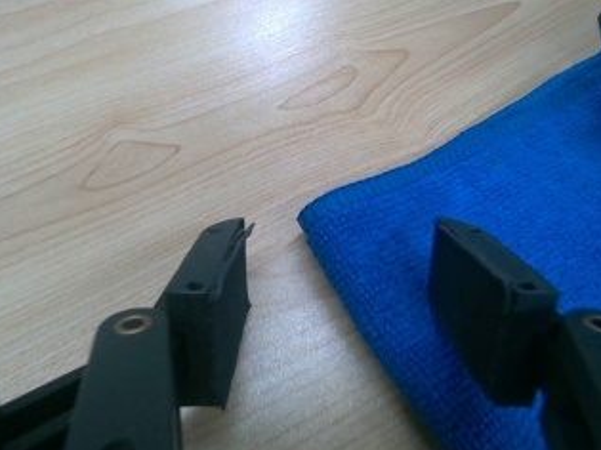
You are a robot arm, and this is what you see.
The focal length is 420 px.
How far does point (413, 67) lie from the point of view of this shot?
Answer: about 163 millimetres
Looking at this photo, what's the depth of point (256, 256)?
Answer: about 117 millimetres
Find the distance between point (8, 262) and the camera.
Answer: about 109 millimetres
